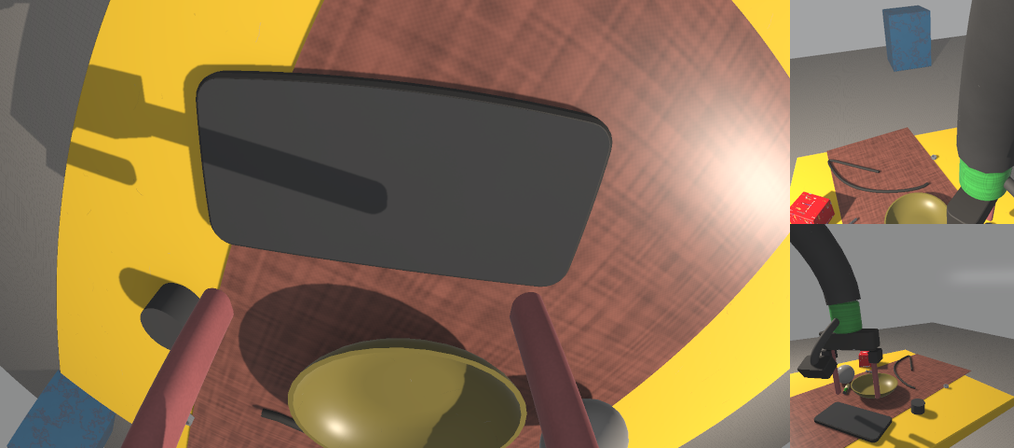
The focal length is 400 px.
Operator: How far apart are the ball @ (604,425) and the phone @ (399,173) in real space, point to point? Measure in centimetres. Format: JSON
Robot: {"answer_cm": 17.8}
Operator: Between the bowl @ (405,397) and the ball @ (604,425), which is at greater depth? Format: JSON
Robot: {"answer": "bowl"}
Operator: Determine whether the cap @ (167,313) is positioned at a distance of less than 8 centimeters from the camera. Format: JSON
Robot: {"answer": false}
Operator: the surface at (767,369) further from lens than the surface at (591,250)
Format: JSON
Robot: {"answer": true}
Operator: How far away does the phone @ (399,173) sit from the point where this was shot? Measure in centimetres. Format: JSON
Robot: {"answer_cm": 14.6}
